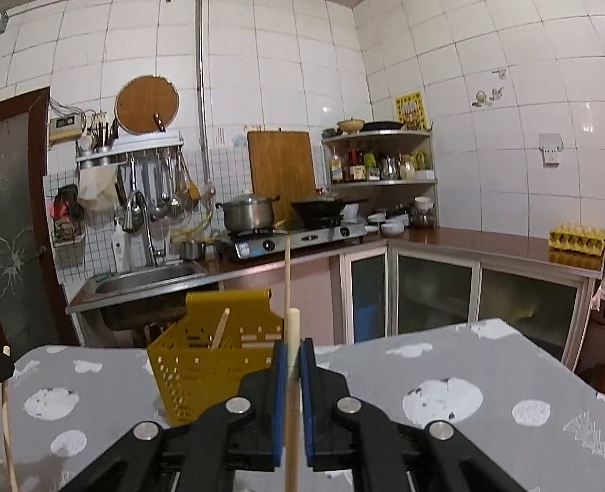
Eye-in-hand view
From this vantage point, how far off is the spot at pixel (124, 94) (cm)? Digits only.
129.9

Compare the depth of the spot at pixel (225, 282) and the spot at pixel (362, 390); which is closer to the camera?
spot at pixel (362, 390)

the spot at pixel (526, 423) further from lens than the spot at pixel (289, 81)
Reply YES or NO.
NO

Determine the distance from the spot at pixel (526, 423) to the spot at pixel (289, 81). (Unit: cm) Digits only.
212.0

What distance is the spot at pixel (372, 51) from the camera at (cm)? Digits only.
203.8

